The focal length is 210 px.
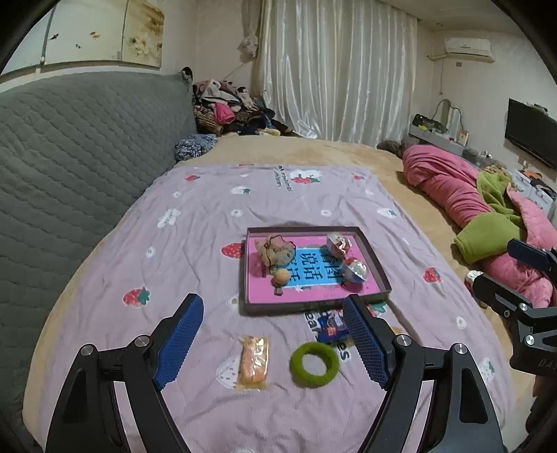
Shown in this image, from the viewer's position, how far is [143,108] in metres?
0.757

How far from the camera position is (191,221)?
1.933ft

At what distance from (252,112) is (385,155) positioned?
1.184 m

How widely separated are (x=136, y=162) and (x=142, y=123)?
0.217 m

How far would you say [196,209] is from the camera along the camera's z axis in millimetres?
640

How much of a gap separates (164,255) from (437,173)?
1116mm

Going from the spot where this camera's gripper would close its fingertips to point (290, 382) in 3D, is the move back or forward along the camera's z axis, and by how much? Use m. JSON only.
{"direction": "forward", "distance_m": 0.148}

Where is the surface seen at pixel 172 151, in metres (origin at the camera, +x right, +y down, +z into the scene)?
(-0.601, -0.516, 1.088)

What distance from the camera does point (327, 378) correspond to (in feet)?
0.880

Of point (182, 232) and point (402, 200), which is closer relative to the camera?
point (182, 232)

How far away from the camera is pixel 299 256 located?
0.509 m

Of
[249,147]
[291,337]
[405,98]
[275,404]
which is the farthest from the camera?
[405,98]

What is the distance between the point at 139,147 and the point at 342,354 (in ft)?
3.416

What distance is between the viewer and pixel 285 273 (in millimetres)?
436

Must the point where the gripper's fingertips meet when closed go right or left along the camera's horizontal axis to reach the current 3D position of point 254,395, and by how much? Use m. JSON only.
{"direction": "left", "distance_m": 0.031}

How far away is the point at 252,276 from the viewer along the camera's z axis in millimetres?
456

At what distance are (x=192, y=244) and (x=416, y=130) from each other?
10.551 ft

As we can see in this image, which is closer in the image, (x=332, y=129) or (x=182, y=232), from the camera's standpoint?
(x=182, y=232)

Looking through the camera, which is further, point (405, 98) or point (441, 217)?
point (405, 98)

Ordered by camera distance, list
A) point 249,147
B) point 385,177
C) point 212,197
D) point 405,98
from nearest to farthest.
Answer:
point 212,197
point 385,177
point 249,147
point 405,98

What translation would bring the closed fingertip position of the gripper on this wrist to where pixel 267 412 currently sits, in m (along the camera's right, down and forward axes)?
(-0.011, 0.214, 0.105)

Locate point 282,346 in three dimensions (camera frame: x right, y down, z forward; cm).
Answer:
(1.2, 18.2, 33.3)

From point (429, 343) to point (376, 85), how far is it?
9.855 ft

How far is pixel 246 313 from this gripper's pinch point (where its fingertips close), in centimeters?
28.3

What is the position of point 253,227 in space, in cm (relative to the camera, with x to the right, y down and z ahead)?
(-5.5, -2.8, 54.3)

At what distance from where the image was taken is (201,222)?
1.934ft

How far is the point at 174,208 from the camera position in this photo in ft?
2.087
